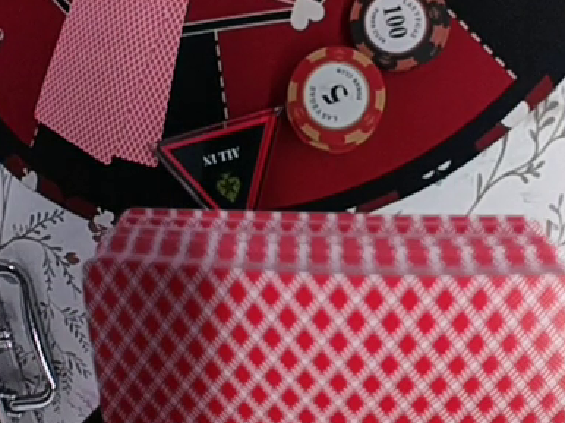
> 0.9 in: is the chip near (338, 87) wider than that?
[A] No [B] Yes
B
